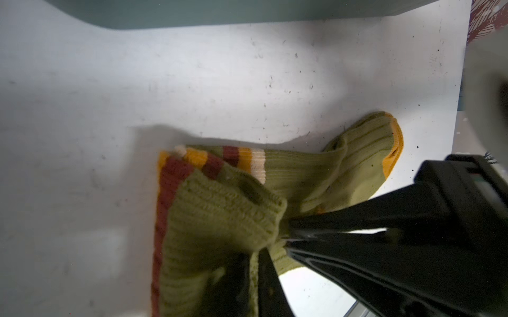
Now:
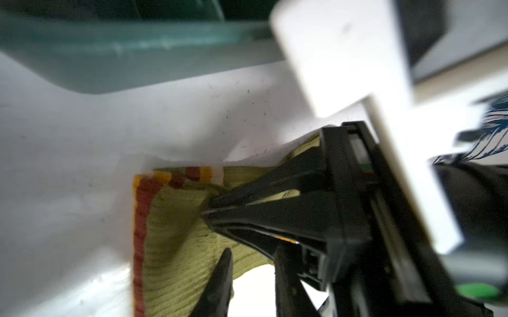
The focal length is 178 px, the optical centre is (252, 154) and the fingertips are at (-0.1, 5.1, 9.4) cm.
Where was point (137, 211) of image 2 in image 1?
[159, 199]
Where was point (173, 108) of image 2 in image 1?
[208, 66]
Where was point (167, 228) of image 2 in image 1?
[192, 229]
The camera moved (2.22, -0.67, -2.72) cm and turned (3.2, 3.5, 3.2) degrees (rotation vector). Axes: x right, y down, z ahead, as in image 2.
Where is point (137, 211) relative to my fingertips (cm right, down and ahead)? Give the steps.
In image 1: (159, 199)
Lens distortion: small
Without the rotation = (159, 199) rotated by (-3.2, -3.5, -3.2) degrees = (146, 217)
Parallax in x = 146 − 137 = 9 px, too small to triangulate
Estimated depth ≈ 9.6 cm
Right of the camera ≈ -6.2 cm
Down from the camera ≈ 2.9 cm
Offset = (right, down, depth) − fingertips = (-6.2, 2.9, 9.6) − (-0.1, 5.1, 9.4) = (-6.1, -2.2, 0.2) cm
Would the fingertips close on that exact spot? no
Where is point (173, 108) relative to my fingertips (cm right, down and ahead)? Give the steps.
In image 1: (208, 66)
Lens distortion: small
Without the rotation = (208, 66) rotated by (-3.2, -3.5, -3.2) degrees = (193, 79)
Parallax in y = 79 − 108 = -29 px
Pixels from centre = 79 − 154 = -75 px
Depth = (focal length × move down − pixels from centre × move ahead) / parallax = (178 × (-0.67) − (-75) × (-2.72)) / (-29) = (-119.26 − 204) / (-29) = -323.26 / (-29) = 11.1 cm
Right of the camera ≈ -4.9 cm
Down from the camera ≈ -2.7 cm
Offset = (right, down, depth) − fingertips = (-4.9, -2.7, 11.1) − (-0.1, 5.1, 9.4) = (-4.8, -7.8, 1.7) cm
Would the fingertips close on that exact spot? no
